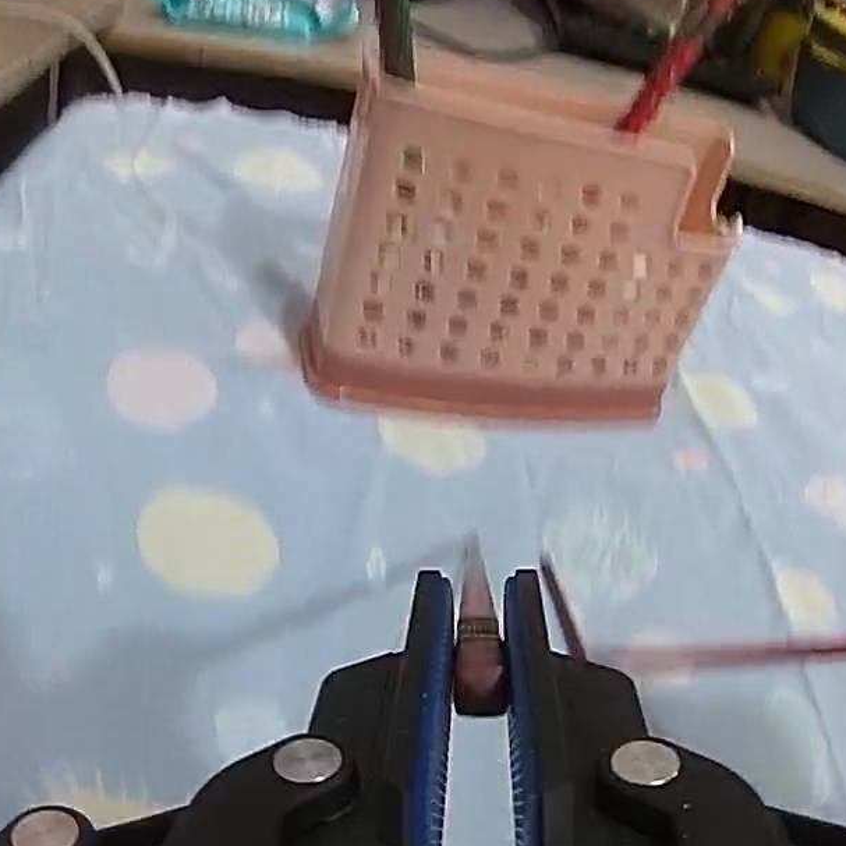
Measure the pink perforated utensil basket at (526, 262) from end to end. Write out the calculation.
Actual size ≈ 16.1 cm
Edges: (498, 420), (555, 79)
Size in pixels = sqrt((555 - 498)^2 + (420 - 79)^2) = 346 px
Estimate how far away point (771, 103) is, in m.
1.045
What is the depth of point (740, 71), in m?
0.948
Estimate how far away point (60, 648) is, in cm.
24.7
